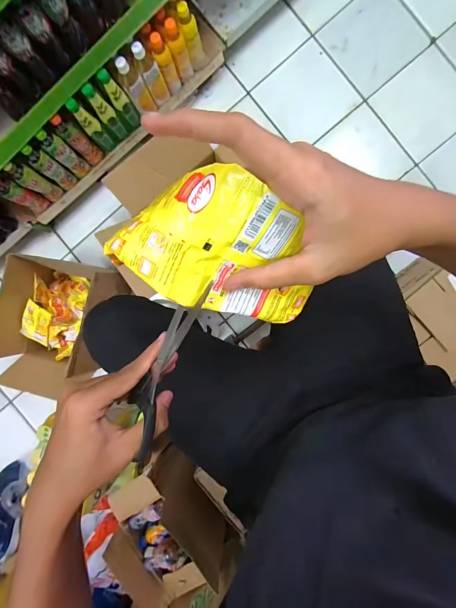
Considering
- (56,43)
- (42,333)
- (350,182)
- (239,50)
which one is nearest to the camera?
(350,182)

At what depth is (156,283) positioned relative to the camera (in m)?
0.20

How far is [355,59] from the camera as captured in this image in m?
1.05

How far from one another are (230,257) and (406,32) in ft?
4.63

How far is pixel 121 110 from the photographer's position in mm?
871

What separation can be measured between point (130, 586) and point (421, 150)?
1669mm

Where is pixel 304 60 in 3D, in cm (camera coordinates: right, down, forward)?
(29.1, -92.7, 107.2)

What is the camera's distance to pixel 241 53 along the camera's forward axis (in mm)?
1040

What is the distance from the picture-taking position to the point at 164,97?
94.3 cm

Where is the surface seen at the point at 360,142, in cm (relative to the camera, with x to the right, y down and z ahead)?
(50.7, -61.9, 107.4)

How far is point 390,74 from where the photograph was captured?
1041mm

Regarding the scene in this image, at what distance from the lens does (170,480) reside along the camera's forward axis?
2.653ft

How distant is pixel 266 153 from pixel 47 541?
334mm

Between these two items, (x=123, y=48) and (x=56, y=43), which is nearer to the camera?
(x=56, y=43)

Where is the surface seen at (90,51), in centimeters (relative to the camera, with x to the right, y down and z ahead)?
(-35.6, -65.4, 72.8)

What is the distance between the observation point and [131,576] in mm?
765

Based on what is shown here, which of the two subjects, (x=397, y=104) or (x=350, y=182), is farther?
(x=397, y=104)

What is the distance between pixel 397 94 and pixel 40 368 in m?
1.62

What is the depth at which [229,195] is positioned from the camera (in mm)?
171

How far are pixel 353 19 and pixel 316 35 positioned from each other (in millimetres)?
134

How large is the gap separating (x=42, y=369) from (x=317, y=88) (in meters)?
1.50

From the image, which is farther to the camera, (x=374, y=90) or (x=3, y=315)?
(x=374, y=90)

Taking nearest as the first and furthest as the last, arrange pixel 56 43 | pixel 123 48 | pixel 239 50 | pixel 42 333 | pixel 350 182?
1. pixel 350 182
2. pixel 56 43
3. pixel 123 48
4. pixel 42 333
5. pixel 239 50
